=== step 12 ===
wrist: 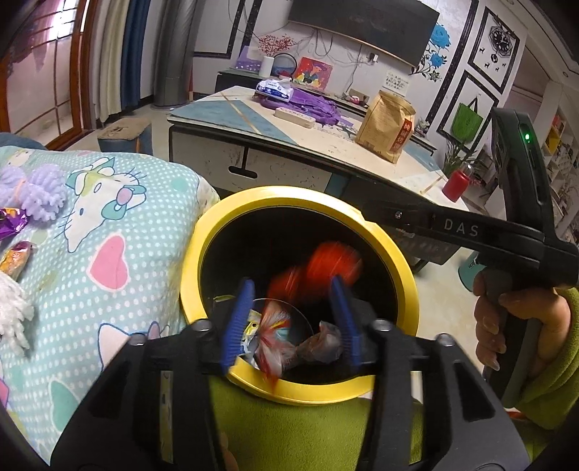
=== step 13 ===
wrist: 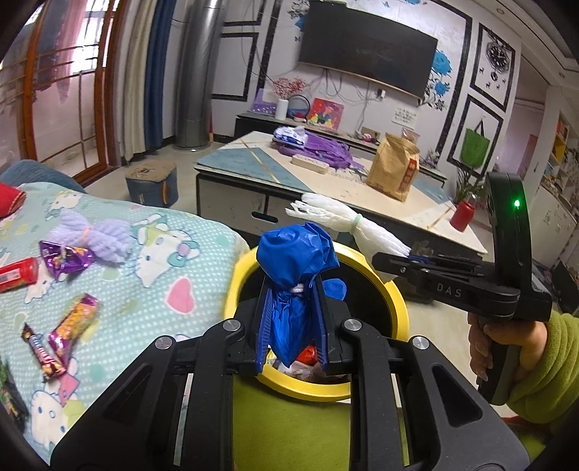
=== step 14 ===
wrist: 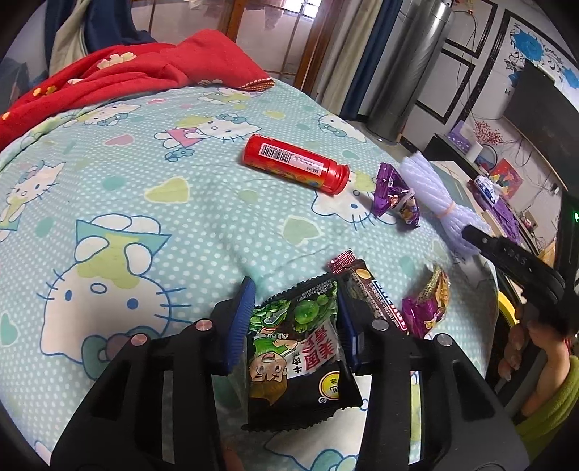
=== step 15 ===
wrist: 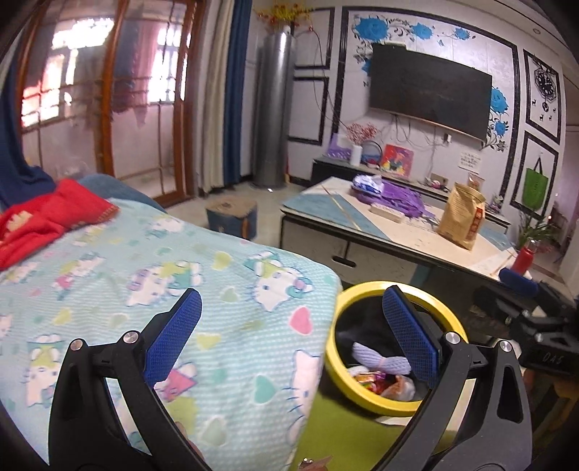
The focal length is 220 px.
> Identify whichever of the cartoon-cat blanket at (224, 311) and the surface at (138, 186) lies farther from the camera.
the surface at (138, 186)
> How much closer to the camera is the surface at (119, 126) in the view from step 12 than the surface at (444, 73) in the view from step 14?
522 millimeters
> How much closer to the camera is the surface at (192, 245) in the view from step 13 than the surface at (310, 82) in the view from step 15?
1842 millimeters
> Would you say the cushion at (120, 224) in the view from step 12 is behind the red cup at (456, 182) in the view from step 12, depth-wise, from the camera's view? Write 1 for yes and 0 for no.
0
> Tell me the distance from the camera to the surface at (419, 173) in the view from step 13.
~1690 millimeters
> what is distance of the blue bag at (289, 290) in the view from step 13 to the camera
~107 millimeters
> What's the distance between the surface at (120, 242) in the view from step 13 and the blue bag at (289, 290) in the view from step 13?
~209 millimeters
